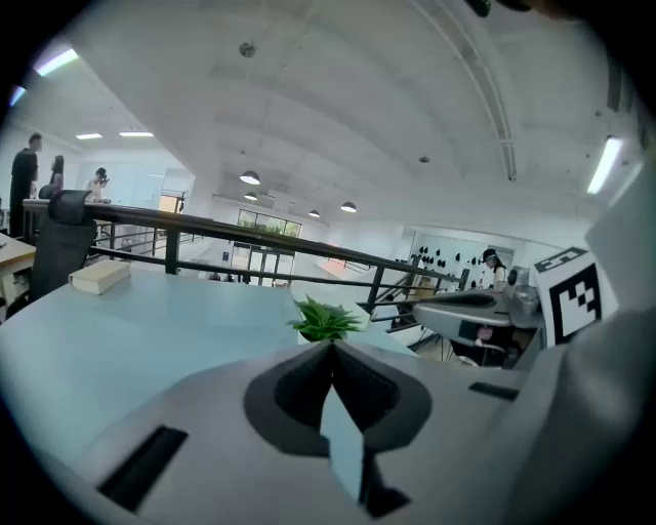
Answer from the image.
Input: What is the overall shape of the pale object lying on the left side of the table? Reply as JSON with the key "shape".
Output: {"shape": "rectangular block"}
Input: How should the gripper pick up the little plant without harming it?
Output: Grip the pot gently, not the leaves.
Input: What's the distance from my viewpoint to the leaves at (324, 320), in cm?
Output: around 30 centimeters
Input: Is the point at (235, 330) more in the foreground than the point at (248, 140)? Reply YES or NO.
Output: YES
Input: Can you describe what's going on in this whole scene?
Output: A gripper reaches over a pale tabletop toward a small green potted plant in a bright, white-walled indoor space. Behind the table is a dark railing, with pendant lamps overhead and large windows in the distance. A few people are in the background, some on the left and one on the right near another work surface.
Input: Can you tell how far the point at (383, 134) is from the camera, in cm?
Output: around 268 centimeters
